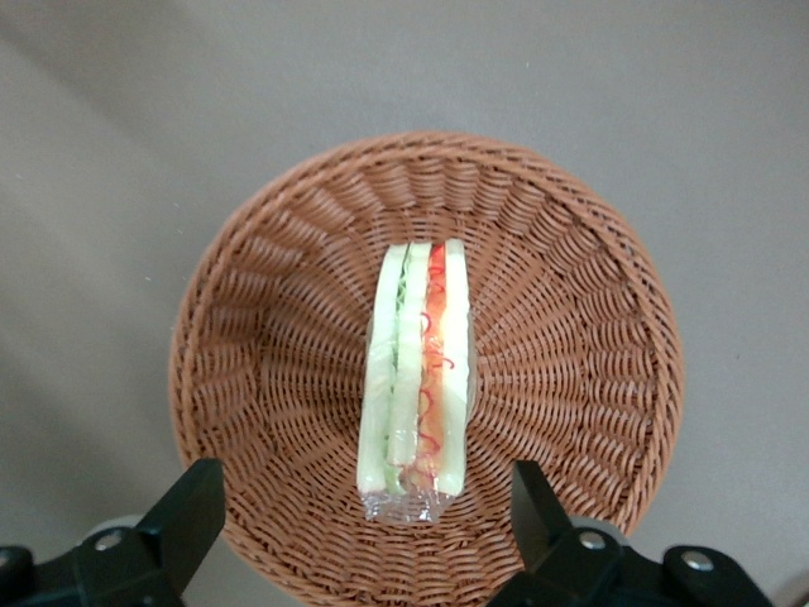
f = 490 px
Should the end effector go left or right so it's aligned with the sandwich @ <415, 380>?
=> Right.
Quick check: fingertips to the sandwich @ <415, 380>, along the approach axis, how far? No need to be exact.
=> Approximately 3 inches.
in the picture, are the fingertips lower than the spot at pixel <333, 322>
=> Yes.
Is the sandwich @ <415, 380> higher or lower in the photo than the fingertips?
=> Higher.
